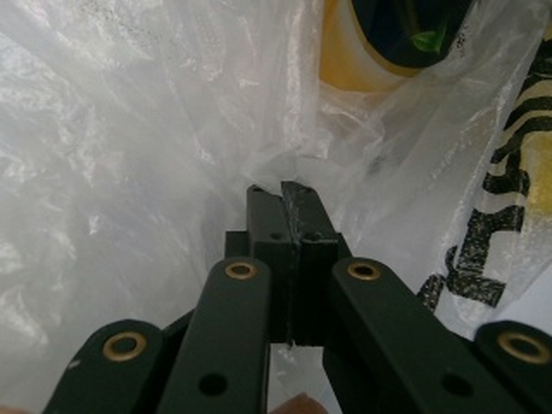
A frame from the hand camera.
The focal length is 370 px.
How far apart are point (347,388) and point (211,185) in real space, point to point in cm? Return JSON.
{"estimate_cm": 8.9}

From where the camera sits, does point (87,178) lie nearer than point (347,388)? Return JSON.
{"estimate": false}

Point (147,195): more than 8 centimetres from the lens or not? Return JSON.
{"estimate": true}

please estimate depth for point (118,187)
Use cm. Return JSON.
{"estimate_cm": 14.4}

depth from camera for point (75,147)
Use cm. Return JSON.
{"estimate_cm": 14.2}

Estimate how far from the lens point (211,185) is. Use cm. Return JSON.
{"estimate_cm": 14.2}

